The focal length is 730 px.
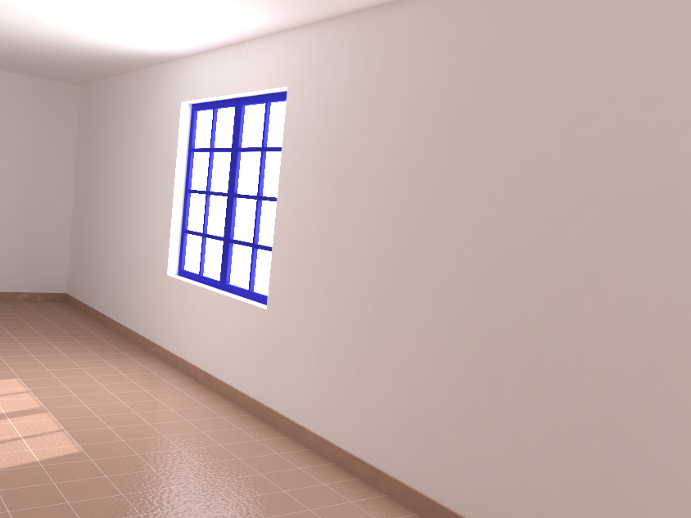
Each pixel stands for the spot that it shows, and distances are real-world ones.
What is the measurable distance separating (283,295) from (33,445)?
1.63m

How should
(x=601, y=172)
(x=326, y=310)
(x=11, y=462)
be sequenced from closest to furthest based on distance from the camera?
1. (x=601, y=172)
2. (x=11, y=462)
3. (x=326, y=310)

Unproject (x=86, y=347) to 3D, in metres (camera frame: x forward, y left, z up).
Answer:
(6.30, 2.22, -0.76)

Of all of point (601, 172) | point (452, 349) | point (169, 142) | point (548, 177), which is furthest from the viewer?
point (169, 142)

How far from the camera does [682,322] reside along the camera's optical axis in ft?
7.93

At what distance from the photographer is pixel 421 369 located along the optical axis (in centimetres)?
349

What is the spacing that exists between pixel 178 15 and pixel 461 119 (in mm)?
2201

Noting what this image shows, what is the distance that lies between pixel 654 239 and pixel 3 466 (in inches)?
122

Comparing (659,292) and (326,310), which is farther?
(326,310)

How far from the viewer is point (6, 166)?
8.11 m

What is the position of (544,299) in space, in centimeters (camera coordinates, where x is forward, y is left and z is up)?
(290, -80, -16)

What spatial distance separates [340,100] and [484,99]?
1.14 meters

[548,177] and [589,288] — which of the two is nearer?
[589,288]

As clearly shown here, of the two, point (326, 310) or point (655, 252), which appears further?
point (326, 310)

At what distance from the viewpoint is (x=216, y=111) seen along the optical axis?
5757 millimetres

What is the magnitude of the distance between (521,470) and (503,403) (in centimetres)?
29

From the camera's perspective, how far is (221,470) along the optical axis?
12.3 feet

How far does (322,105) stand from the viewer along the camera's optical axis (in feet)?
14.1

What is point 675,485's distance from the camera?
2.40m

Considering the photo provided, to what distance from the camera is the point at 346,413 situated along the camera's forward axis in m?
3.96

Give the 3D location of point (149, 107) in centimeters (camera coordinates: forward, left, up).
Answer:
(664, 176, 136)

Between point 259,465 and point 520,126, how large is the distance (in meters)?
2.21

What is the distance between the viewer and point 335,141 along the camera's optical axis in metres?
4.18
